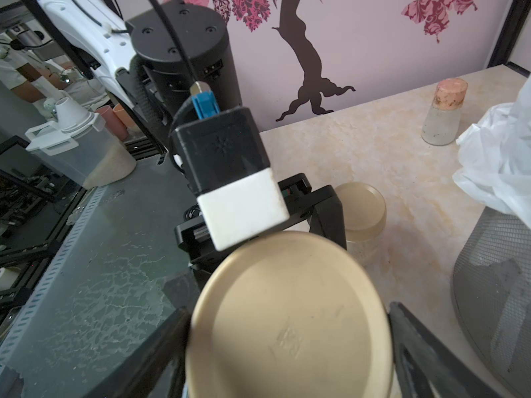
Do you know how far the fingertips are from the beige lid at [291, 329]? Tell me briefly.
7 mm away.
